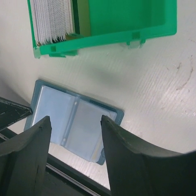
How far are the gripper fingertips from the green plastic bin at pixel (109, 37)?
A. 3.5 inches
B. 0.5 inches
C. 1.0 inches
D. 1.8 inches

A

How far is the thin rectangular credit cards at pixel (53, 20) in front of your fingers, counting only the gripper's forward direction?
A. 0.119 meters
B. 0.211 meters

A

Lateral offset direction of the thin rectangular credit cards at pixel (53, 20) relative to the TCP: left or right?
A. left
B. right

A

